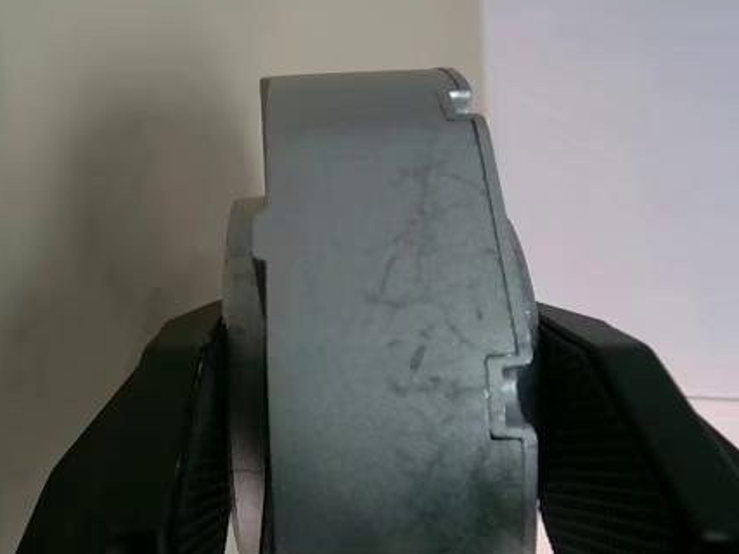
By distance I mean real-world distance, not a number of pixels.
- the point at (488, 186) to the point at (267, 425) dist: 39 mm.
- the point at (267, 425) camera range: 75 mm.
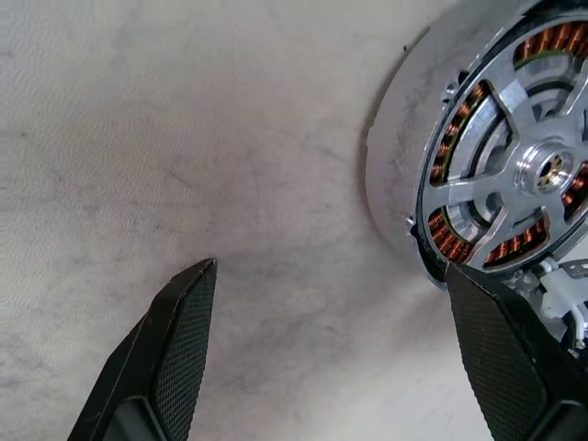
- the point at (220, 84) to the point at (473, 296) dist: 78 mm.
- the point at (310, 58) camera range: 89 mm.
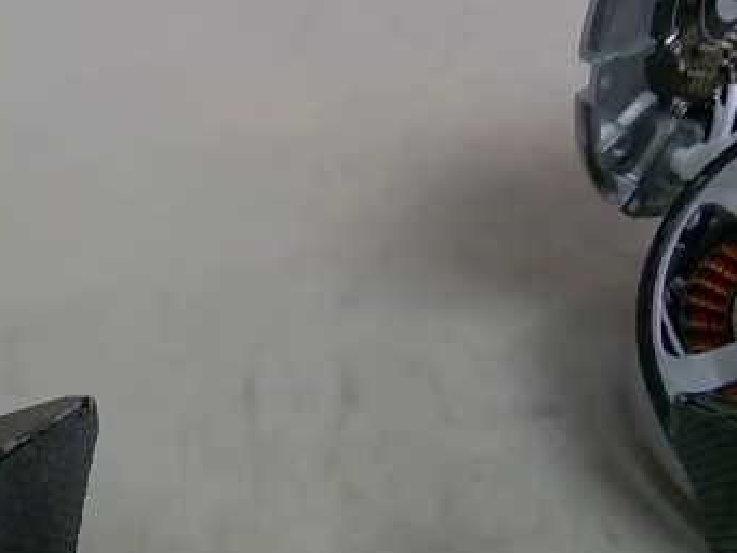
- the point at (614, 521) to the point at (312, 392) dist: 65 mm.
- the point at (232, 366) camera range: 185 mm.
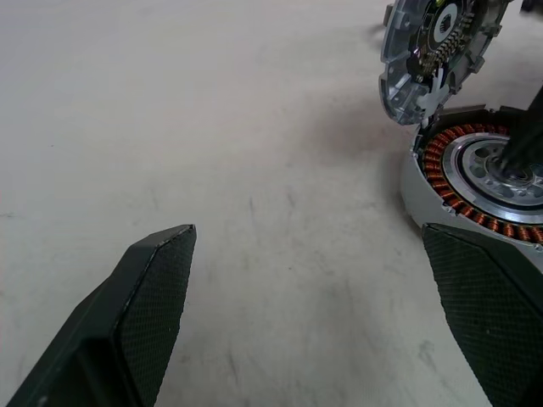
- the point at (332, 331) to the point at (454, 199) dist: 83 mm.
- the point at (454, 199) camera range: 155 mm.
